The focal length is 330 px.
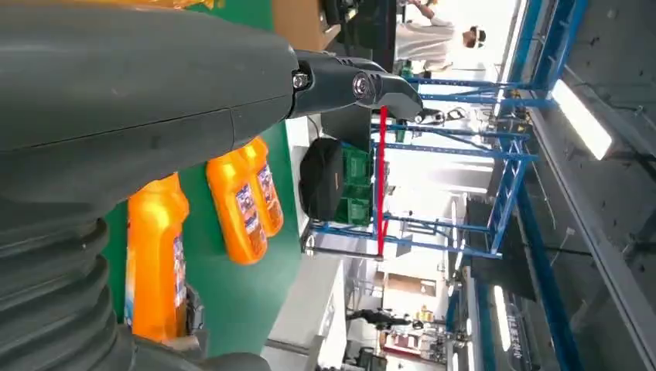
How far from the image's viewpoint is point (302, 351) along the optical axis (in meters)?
1.628
